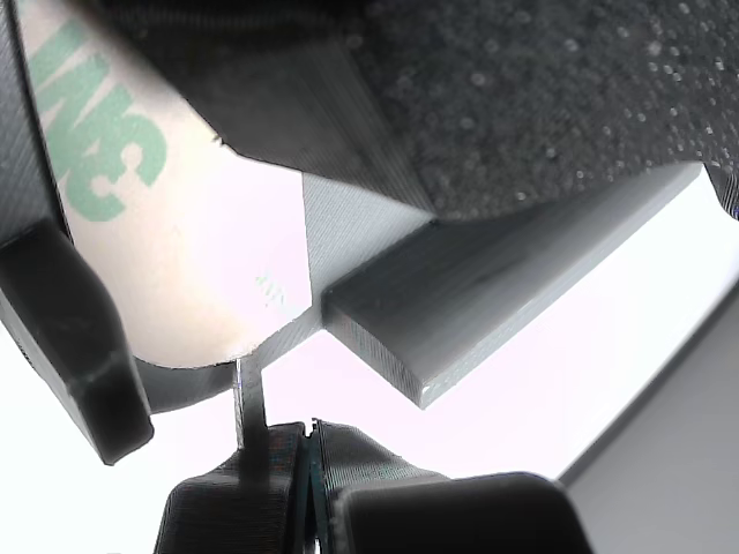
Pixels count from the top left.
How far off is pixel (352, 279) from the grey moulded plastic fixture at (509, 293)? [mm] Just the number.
24
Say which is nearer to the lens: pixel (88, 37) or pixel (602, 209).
pixel (88, 37)
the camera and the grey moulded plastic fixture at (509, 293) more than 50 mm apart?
yes
